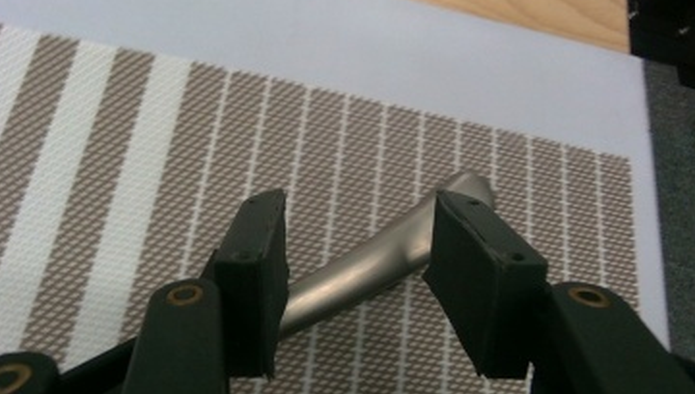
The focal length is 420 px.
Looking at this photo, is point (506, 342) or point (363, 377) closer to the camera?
point (506, 342)

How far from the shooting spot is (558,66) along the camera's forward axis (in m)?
0.16

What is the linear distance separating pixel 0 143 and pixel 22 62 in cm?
2.6

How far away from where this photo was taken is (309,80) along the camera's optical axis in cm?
13.7

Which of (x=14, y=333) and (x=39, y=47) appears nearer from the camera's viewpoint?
(x=14, y=333)

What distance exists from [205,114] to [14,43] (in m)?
0.06

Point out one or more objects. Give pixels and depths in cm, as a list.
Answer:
- striped placemat [60, 190]: 11.1 cm

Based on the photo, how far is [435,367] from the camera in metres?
0.12

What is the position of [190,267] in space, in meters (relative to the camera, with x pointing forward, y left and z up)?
(0.113, 0.043, -0.019)

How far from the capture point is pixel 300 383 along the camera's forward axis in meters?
0.11

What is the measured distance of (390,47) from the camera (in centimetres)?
14.7

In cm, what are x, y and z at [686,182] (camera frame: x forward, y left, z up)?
(104.7, -80.9, 3.5)

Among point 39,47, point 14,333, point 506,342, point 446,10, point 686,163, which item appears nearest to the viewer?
point 506,342

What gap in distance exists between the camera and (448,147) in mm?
141

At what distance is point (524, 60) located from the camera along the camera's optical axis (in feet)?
0.52

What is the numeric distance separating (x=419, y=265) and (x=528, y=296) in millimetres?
37

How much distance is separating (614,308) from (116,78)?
0.14 m

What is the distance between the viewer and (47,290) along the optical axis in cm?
10.4
